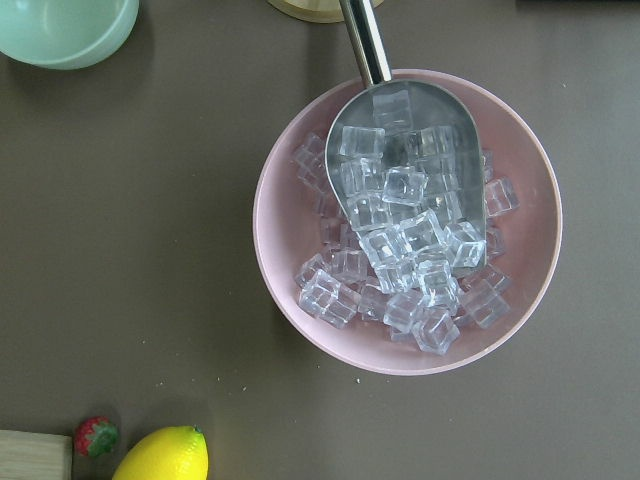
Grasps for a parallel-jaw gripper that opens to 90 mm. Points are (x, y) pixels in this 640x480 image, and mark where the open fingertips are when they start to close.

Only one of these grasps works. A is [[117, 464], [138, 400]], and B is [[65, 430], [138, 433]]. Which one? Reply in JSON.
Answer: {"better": "B", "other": "slips"}

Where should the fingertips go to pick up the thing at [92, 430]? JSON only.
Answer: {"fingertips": [[83, 406], [122, 459]]}

